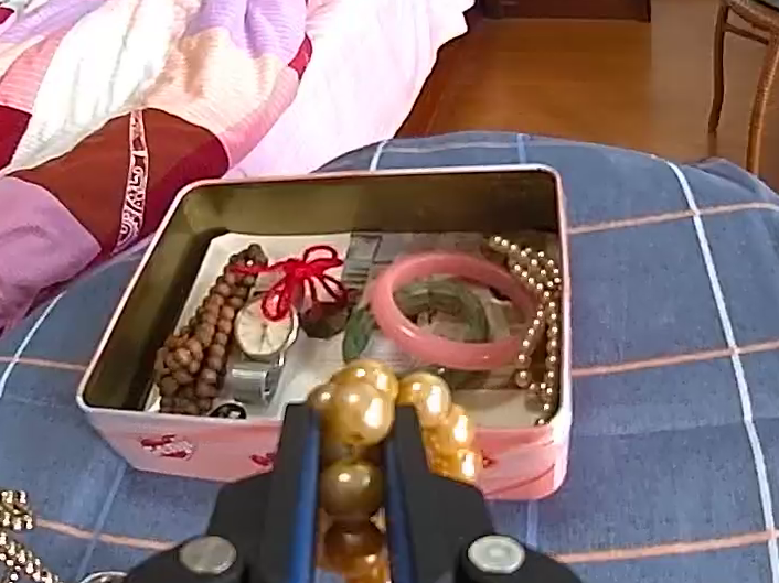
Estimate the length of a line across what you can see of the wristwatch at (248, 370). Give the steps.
Real span: about 4.1 cm
Edges: (237, 400), (269, 318)
Apparent span = sqrt((269 - 237)^2 + (400 - 318)^2) = 88 px
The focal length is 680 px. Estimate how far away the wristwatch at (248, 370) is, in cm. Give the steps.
Distance = focal length * real span / apparent span = 680 * 4.1 / 88 = 31.7 cm
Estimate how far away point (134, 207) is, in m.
0.657
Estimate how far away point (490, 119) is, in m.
1.625
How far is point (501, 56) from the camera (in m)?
1.870
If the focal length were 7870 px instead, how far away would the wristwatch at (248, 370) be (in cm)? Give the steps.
Distance = focal length * real span / apparent span = 7870 * 4.1 / 88 = 366.7 cm
